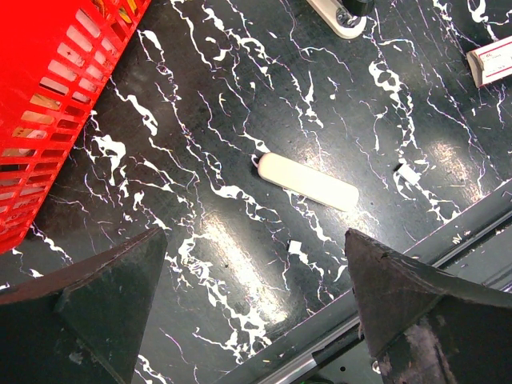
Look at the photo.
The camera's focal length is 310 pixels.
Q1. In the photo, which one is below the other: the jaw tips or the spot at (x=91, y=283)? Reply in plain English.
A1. In the photo, the spot at (x=91, y=283) is below the jaw tips.

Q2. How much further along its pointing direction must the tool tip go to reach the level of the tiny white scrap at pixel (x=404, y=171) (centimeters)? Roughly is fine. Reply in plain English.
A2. The tiny white scrap at pixel (x=404, y=171) is 17 cm ahead.

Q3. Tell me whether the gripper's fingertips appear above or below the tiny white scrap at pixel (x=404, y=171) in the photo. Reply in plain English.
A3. The gripper's fingertips appear below the tiny white scrap at pixel (x=404, y=171) in the photo.

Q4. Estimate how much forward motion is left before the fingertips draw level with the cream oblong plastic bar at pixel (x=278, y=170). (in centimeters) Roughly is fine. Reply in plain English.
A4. 14 cm.

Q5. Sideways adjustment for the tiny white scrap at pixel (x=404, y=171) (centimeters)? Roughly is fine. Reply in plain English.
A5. 17 cm to the right or so.

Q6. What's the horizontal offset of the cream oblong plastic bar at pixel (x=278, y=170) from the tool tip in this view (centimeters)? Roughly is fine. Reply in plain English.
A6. Close to 2 cm to the right.

